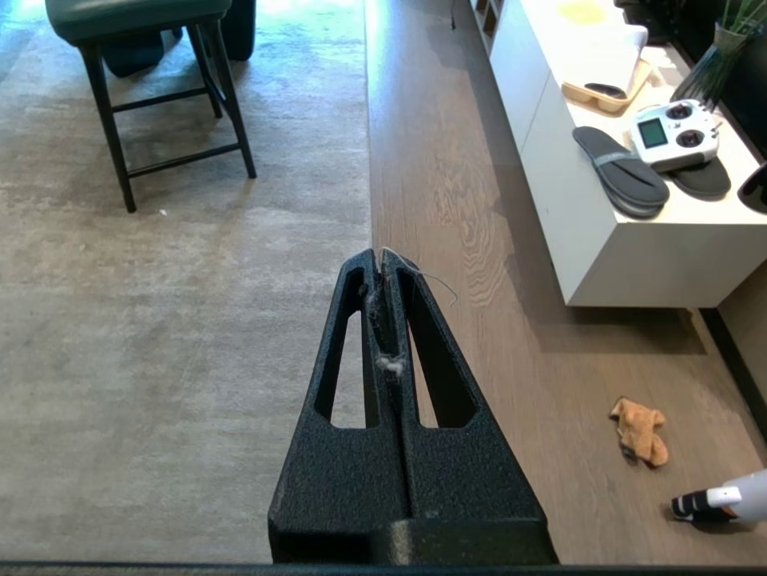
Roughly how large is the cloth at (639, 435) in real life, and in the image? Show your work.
Real size ≈ 12.0 cm
Edges: (629, 456), (653, 408)
Apparent size = √((653 - 629)² + (456 - 408)²) = 54 px
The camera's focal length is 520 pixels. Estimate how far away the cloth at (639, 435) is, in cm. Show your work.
Distance from the camera = focal length · real size / apparent size = 520 · 12.0 / 54 = 115.6 cm
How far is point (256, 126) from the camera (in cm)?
188.6
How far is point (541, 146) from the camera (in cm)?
146.8
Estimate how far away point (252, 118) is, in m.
1.92
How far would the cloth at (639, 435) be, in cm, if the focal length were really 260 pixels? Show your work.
Distance from the camera = focal length · real size / apparent size = 260 · 12.0 / 54 = 57.8 cm
